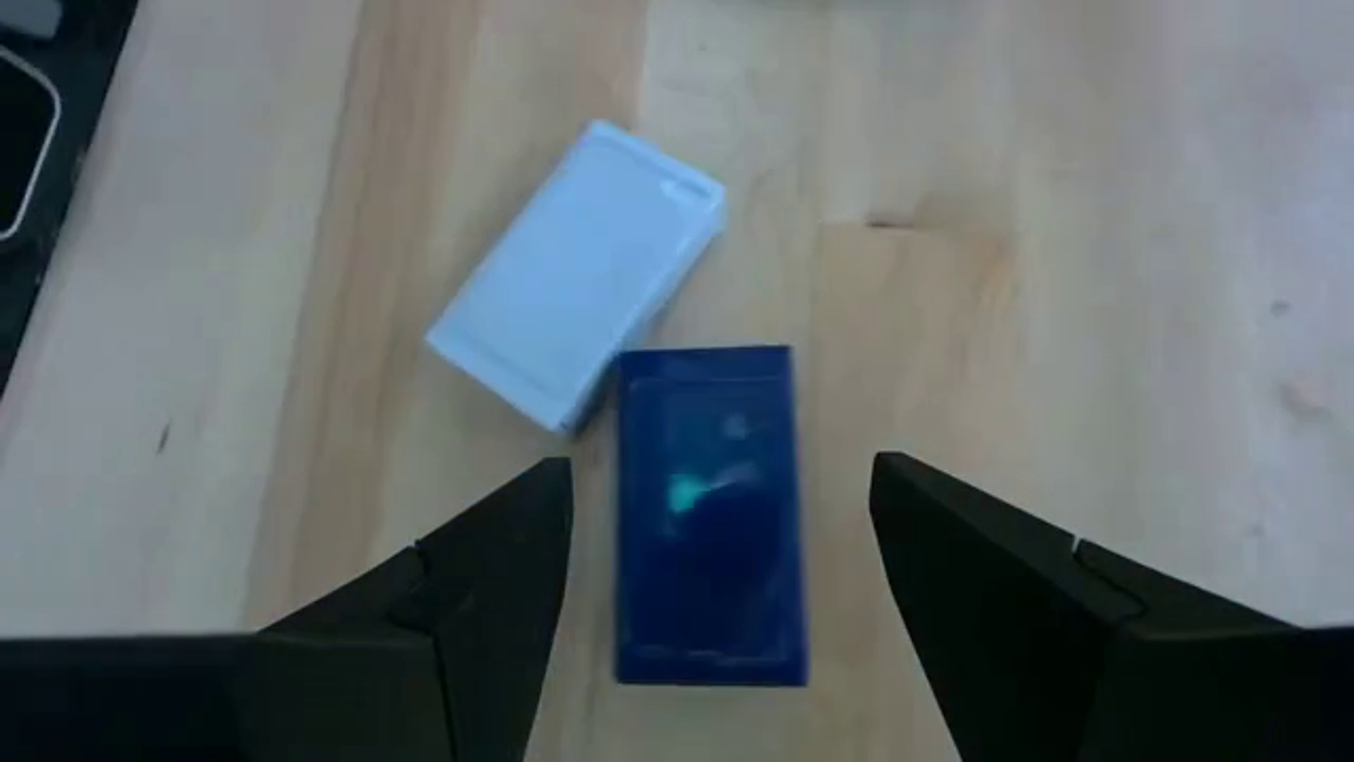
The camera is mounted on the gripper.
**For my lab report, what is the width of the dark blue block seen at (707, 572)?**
~32 millimetres

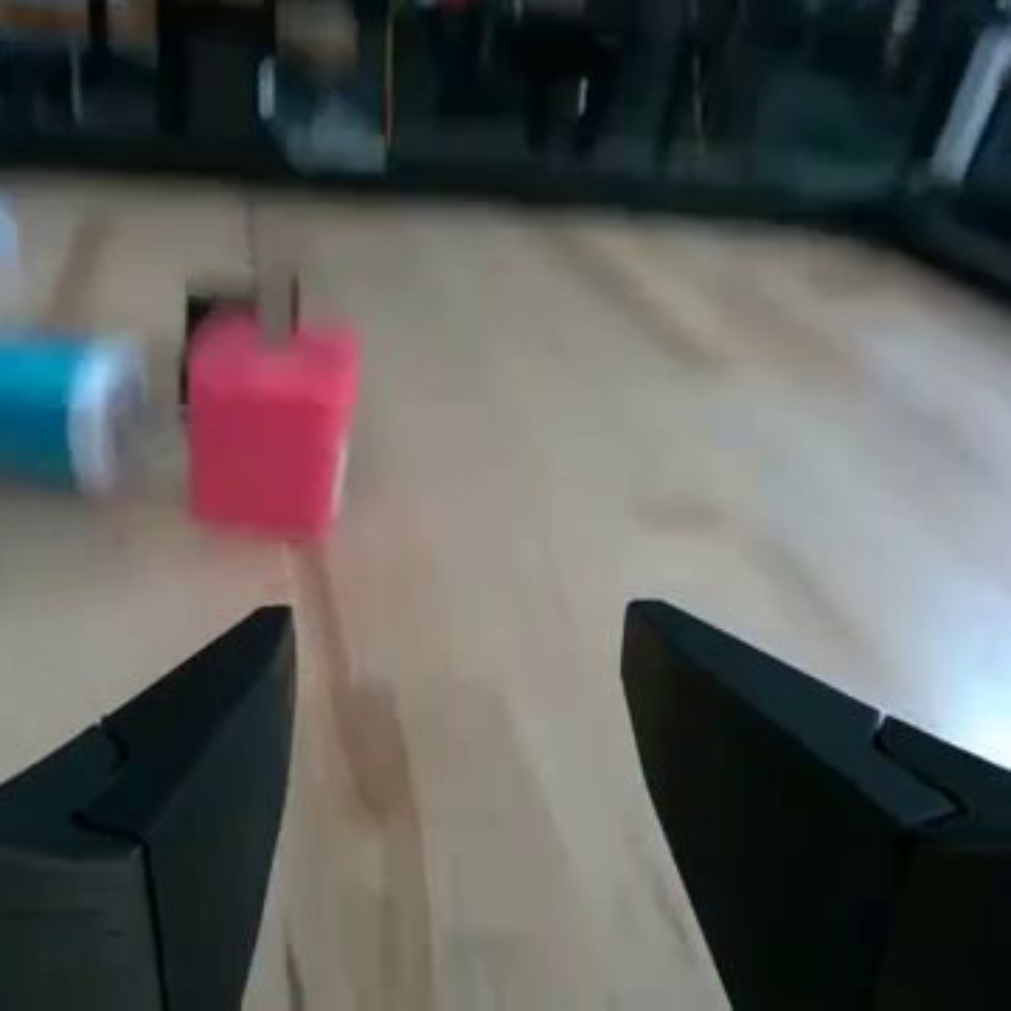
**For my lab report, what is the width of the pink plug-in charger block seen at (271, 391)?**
~32 millimetres

